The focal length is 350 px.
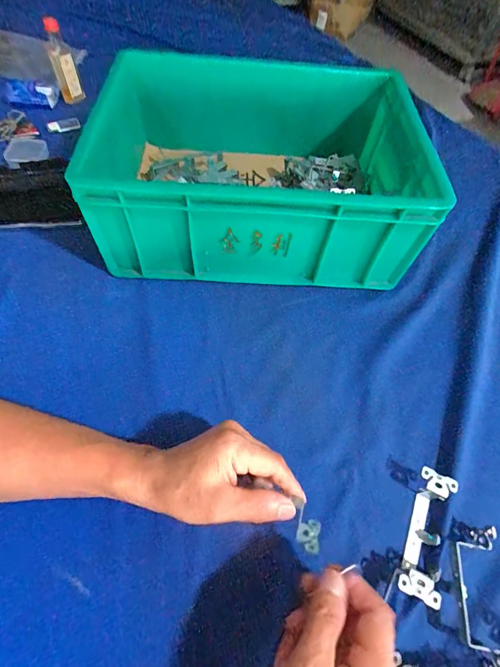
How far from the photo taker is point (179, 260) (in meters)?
0.441

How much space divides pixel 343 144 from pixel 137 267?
40.1cm

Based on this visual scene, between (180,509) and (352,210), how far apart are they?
0.325m

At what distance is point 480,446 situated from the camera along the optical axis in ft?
1.205

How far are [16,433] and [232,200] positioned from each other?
0.946 feet

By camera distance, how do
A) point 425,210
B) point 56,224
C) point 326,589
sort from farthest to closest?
point 56,224 → point 425,210 → point 326,589

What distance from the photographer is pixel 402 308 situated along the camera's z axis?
0.463 metres

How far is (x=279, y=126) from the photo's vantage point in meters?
0.574

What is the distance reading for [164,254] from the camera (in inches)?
16.94

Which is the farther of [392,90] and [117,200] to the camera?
[392,90]

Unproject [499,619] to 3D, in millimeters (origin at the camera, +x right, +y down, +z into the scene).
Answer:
(209, 240, 293)

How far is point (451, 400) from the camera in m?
0.393

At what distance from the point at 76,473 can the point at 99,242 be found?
0.254 meters

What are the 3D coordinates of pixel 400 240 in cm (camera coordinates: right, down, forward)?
(17.5, -10.8, 40.6)

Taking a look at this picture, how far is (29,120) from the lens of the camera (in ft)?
1.878

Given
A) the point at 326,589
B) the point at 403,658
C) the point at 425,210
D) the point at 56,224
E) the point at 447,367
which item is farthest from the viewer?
the point at 56,224

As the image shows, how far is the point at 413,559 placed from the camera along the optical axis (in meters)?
0.316

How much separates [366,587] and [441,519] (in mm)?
123

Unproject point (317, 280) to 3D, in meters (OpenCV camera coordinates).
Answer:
(0.090, -0.071, 0.468)

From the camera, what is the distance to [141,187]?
329mm

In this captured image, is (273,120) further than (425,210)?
Yes

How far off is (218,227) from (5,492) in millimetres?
320

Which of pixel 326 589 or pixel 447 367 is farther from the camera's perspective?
pixel 447 367
